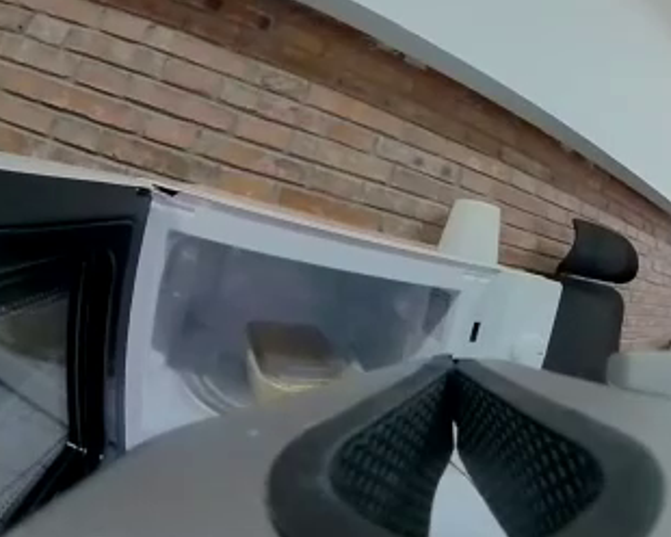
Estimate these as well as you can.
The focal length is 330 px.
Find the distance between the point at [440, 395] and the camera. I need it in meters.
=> 0.103m.
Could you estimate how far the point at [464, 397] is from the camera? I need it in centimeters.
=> 10.1cm.
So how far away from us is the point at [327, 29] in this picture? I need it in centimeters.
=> 64.1cm.
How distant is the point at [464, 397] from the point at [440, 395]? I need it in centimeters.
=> 0.8cm.
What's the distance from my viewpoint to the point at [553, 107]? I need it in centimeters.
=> 66.3cm.
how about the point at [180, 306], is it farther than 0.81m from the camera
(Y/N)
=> N.
